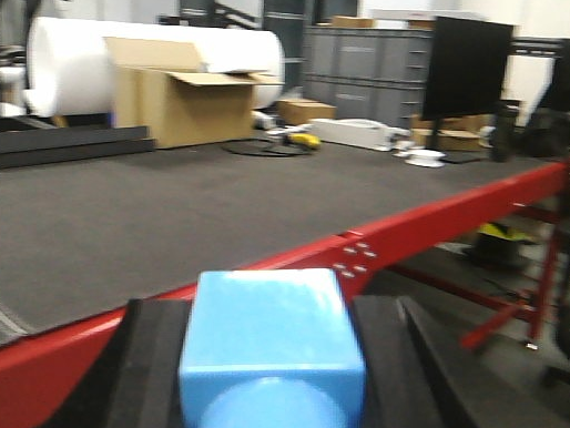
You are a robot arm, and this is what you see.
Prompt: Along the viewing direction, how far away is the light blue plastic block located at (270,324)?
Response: The light blue plastic block located at (270,324) sits about 10 cm away.

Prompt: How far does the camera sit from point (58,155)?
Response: The depth is 149 cm.

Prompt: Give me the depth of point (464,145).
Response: Approximately 204 cm.

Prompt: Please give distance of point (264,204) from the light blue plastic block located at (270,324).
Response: I'd say 117 cm.

